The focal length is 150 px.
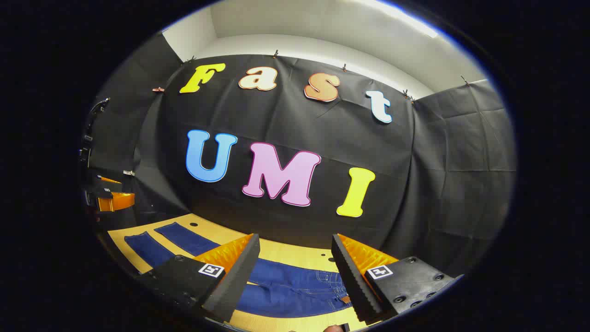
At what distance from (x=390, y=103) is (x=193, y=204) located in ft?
4.770

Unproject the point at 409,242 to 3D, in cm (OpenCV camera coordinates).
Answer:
(74.9, 54.4, 63.8)

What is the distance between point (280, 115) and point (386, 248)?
115.1 cm

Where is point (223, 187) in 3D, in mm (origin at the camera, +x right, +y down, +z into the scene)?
(-396, 113, 736)

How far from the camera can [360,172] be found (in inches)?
27.37

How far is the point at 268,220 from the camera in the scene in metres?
0.755

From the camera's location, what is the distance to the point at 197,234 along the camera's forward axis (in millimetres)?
602

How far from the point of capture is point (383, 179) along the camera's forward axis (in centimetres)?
70.5

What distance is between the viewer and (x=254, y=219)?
762 mm

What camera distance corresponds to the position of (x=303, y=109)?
0.687m

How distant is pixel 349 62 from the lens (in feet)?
2.318

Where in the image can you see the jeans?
(295, 288)

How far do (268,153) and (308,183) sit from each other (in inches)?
10.07

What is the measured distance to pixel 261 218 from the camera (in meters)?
0.757

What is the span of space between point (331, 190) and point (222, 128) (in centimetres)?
68.4
